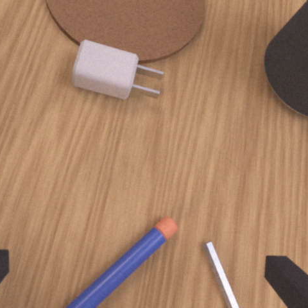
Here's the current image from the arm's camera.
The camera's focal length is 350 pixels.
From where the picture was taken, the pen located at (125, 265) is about 0.164 m away.
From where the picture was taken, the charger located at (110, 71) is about 0.183 m away.
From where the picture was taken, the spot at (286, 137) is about 0.218 m away.
